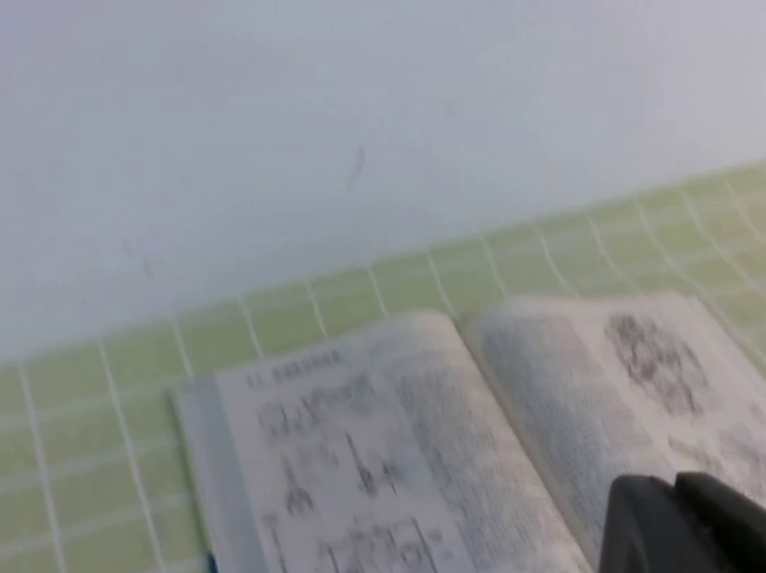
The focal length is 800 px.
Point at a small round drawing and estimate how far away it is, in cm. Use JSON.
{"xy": [658, 359], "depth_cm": 60.3}
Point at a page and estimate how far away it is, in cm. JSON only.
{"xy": [385, 510], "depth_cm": 47.3}
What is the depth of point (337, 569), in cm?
45.0
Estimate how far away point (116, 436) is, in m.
0.53
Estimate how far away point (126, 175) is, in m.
0.49
